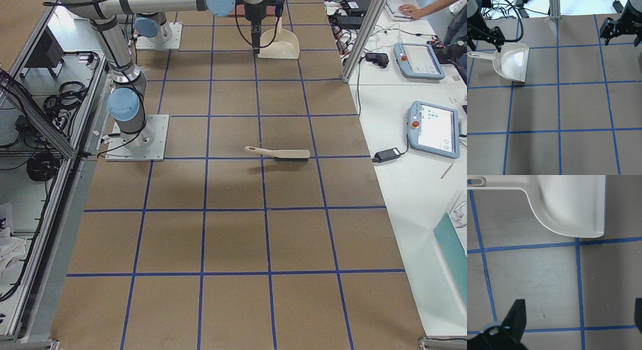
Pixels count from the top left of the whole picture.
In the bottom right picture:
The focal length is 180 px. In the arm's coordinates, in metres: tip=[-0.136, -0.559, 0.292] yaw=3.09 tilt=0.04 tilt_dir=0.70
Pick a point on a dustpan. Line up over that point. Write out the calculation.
Dustpan: at (568, 198)
Spot straight below the gripper: (578, 244)
Offset right in the image ~ -0.022 m
Offset up in the image ~ 0.106 m
Image right, in the arm's axes = (cos(yaw), sin(yaw)) = (cos(3.09), sin(3.09)) = (-0.999, 0.052)
Image up, in the arm's axes = (-sin(yaw), cos(yaw)) = (-0.052, -0.999)
Move = offset right * image right + offset up * image up = -0.022 * (-0.999, 0.052) + 0.106 * (-0.052, -0.999) = (0.016, -0.107) m
Target = tip + move = (-0.136, -0.559) + (0.016, -0.107) = (-0.120, -0.666) m
Distance to move = sqrt(0.016**2 + (-0.107)**2) = 0.108 m
Lined up before the move (within 0.02 m)? 0.108 >= 0.02, so no
